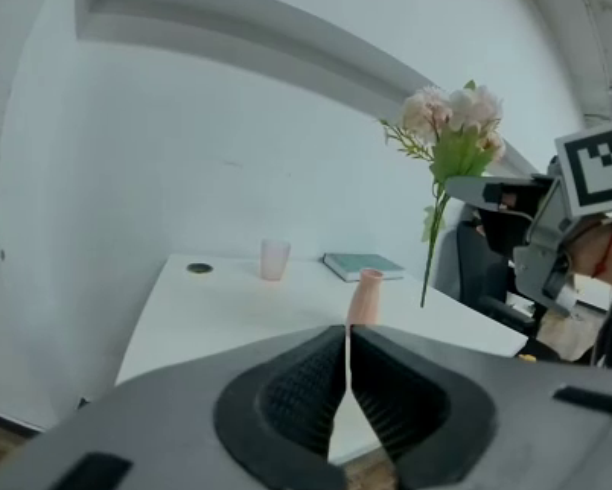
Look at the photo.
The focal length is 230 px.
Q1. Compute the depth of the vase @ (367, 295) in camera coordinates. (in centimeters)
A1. 40.0 cm.

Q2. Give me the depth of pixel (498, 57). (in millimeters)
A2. 645 mm.

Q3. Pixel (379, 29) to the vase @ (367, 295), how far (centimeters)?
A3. 72.0 cm.

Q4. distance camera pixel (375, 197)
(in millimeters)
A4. 818 mm.

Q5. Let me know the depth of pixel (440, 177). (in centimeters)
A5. 22.8 cm.

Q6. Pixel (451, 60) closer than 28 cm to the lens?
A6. No.

